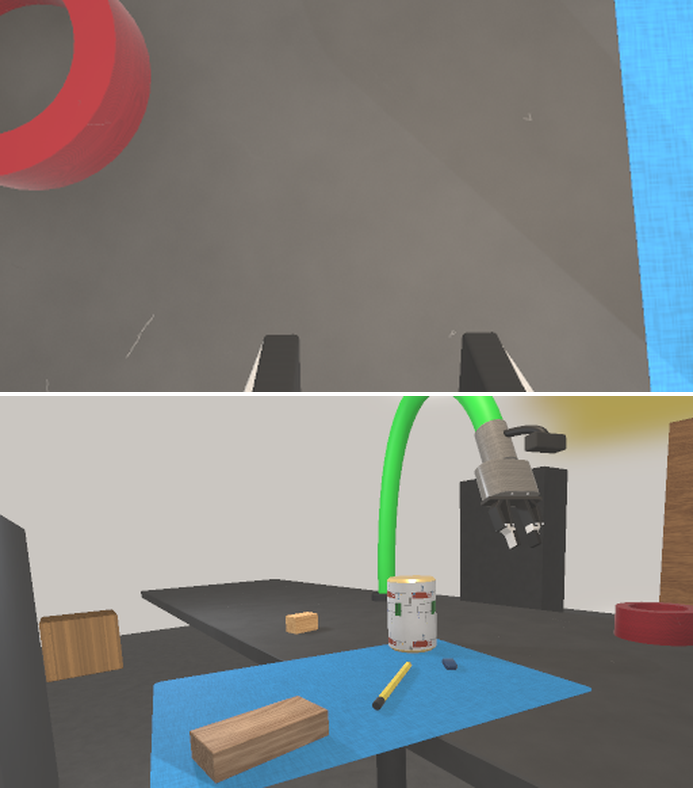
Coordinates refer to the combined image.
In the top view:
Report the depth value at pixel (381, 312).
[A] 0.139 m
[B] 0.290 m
B
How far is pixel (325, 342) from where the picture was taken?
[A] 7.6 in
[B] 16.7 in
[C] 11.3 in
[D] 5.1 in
C
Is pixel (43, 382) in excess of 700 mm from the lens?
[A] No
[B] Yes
A
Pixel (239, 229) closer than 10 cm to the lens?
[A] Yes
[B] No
B
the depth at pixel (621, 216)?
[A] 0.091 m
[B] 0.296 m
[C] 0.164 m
B
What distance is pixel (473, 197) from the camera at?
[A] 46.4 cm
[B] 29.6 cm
B
